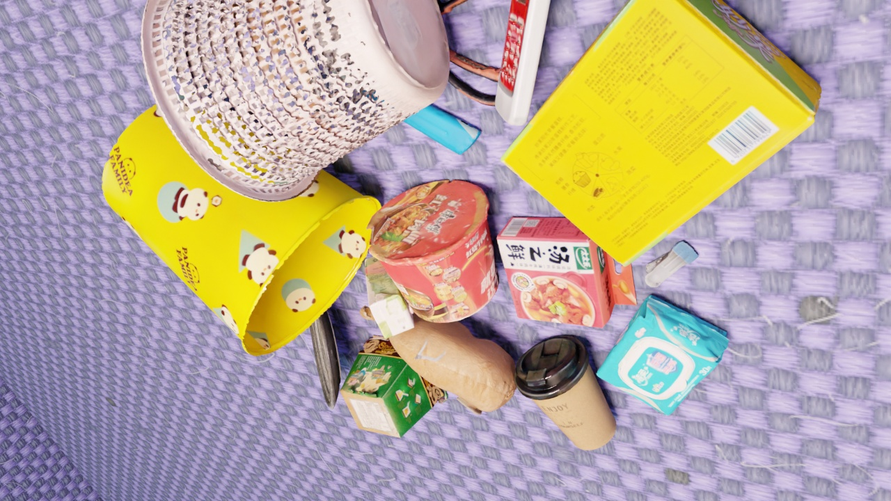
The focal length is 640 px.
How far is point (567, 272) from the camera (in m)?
0.661
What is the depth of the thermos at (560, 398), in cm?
76.3
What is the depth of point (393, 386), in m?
0.872
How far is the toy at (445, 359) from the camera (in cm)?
79.7
